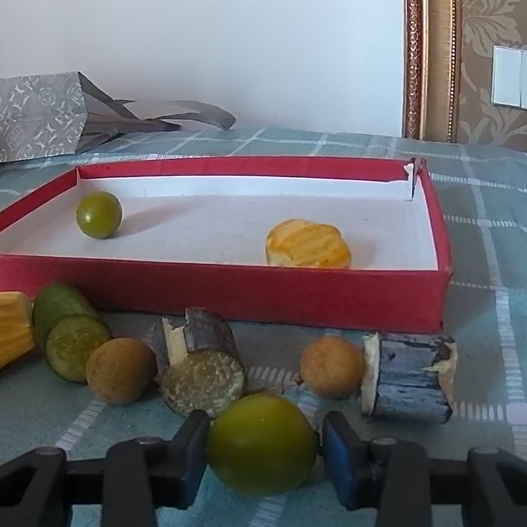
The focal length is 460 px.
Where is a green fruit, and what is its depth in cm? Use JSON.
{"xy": [261, 448], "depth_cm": 12.3}
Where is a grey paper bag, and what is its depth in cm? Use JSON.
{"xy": [30, 115], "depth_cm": 56.1}
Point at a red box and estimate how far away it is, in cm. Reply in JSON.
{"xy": [188, 244], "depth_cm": 31.5}
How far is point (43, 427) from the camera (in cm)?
18.1
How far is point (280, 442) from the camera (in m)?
0.124
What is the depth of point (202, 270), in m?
0.219
